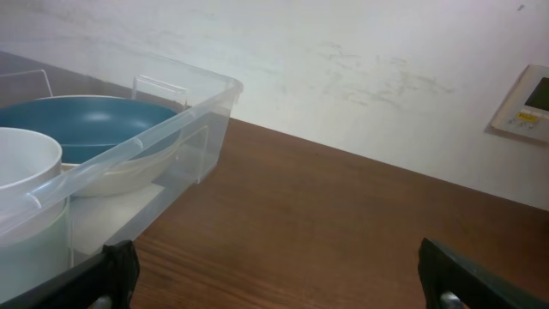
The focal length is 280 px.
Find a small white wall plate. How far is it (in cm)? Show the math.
Pixel: (524, 106)
Opposite edges: (518, 135), (535, 65)
Size in pixels = √((535 − 518)² + (135 − 65)²) = 72 px
True size ≈ 12.8 cm
Depth = focal length × true size / size in pixels = 280 × 12.8 / 72 = 49.8 cm
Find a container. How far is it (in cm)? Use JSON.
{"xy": [185, 117], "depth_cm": 28.4}
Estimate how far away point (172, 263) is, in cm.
28.0
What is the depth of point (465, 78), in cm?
52.9
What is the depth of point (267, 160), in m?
0.507
